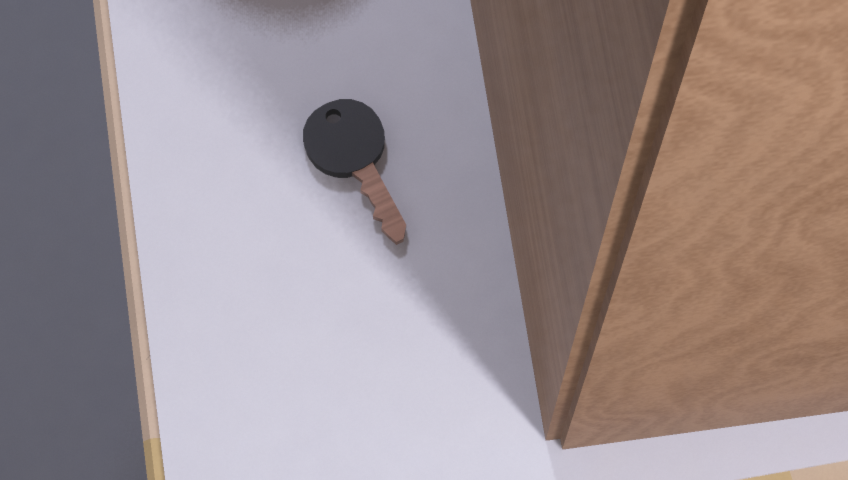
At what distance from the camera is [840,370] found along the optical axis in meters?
0.35

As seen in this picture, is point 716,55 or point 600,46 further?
point 600,46

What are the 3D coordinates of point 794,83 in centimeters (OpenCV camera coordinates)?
(4.8, -2.0, 21.2)

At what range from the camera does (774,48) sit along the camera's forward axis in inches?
7.95

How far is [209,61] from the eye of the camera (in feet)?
1.37

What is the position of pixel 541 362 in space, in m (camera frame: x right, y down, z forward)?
(0.027, 0.028, 0.369)

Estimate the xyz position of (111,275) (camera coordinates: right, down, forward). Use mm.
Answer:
(-224, 25, 1164)

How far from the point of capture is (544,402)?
373 mm

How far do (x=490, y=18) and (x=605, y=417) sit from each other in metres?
0.10

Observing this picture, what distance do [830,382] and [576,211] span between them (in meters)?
0.10

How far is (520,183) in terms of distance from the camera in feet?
1.20

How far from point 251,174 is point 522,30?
10.3cm

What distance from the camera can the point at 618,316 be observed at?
0.960 ft

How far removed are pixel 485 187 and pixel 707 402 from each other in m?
0.08

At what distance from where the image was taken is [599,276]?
0.28 meters

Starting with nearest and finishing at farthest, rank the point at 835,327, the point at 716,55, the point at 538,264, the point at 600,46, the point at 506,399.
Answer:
the point at 716,55, the point at 600,46, the point at 835,327, the point at 538,264, the point at 506,399

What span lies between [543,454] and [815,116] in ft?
0.57

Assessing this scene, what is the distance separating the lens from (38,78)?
1.22m

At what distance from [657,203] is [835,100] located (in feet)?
0.12

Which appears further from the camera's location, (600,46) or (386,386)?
(386,386)

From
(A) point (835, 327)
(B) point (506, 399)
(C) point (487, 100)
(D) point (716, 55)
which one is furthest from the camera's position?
(C) point (487, 100)

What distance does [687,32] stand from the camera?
200mm

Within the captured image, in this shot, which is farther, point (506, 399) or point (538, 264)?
point (506, 399)
